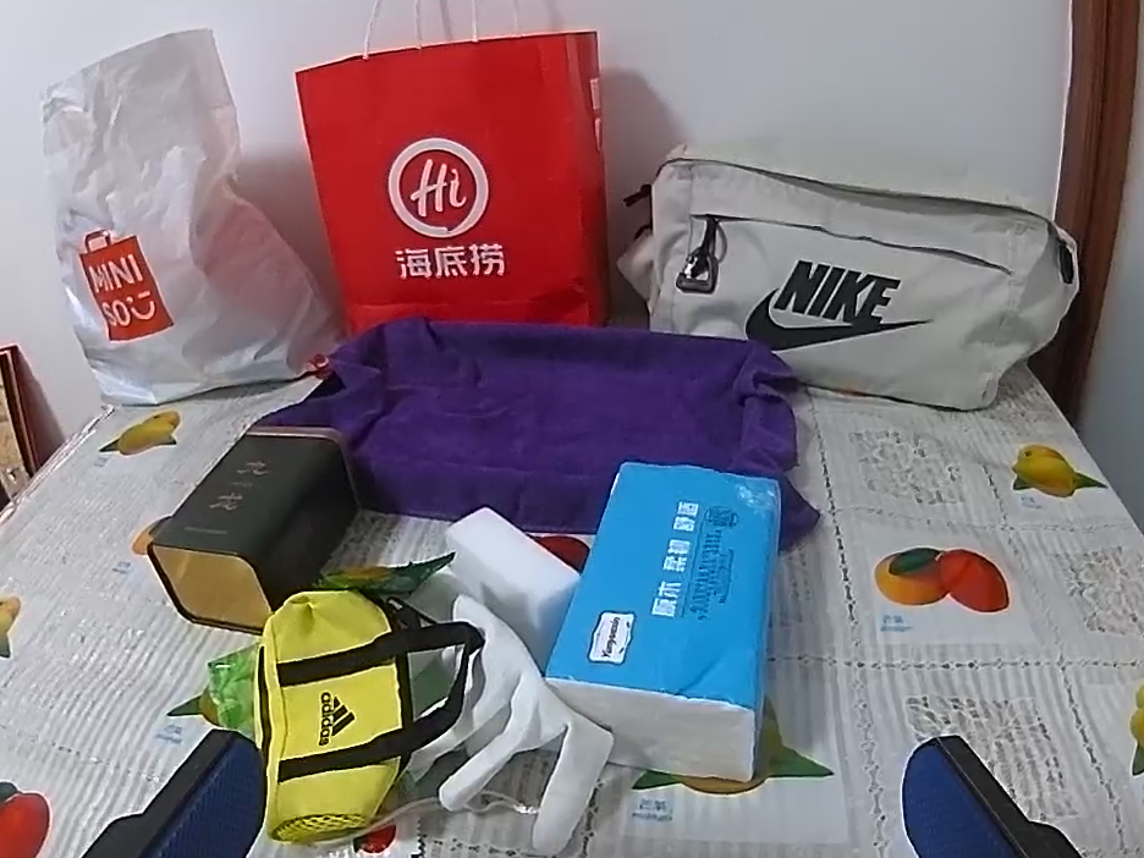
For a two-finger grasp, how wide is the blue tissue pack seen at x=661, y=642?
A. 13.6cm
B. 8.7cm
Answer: B
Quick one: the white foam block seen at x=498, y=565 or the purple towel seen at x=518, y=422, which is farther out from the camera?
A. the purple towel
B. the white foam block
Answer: A
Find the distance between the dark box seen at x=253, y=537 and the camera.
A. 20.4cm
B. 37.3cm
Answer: B
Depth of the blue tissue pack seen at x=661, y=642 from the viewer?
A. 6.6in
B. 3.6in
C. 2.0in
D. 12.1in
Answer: D
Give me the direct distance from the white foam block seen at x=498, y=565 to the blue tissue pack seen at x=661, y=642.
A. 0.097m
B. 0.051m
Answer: A
